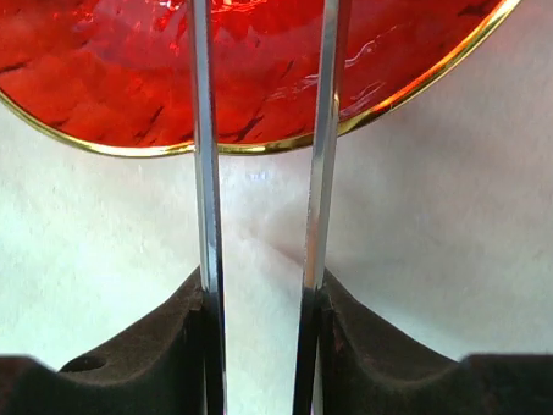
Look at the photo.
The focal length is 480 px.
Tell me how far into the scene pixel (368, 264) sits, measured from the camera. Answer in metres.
0.157 m.
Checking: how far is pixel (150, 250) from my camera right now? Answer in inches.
7.5 in.
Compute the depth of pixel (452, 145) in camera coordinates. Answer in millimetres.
138 mm.
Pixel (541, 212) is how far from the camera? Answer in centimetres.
13.4 cm.
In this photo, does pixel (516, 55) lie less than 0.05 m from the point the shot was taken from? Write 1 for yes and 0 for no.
0
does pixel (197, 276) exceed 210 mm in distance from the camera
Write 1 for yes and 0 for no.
0
